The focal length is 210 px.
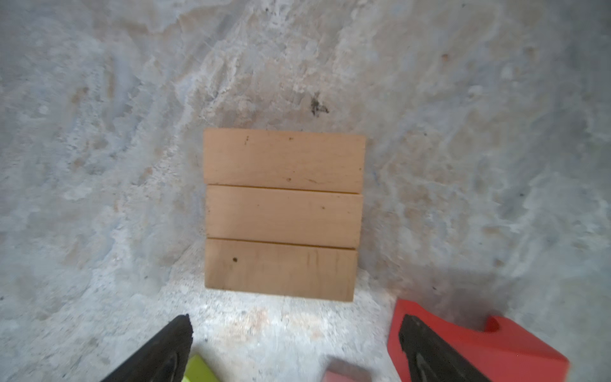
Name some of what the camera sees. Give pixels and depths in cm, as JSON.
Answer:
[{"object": "red arch", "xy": [463, 344], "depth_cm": 9.1}]

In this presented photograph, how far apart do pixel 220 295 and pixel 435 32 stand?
169mm

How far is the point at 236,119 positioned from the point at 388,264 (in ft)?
0.36

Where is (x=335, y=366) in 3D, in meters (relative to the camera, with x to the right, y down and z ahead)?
(0.024, 0.089, 0.126)

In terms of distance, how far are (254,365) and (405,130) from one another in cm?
14.9

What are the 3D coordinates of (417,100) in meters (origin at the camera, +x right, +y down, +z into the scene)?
(0.060, -0.048, 0.106)

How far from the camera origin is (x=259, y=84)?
109mm

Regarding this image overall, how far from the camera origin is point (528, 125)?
10.5 cm

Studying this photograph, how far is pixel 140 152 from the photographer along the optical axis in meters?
0.12

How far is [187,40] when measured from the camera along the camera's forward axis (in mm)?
108

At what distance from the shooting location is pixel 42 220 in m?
0.12

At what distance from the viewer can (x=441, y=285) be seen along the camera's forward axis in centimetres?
11.7

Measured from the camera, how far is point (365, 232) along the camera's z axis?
11.6 cm

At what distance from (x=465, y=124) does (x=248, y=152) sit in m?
0.11

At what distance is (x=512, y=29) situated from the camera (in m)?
0.10
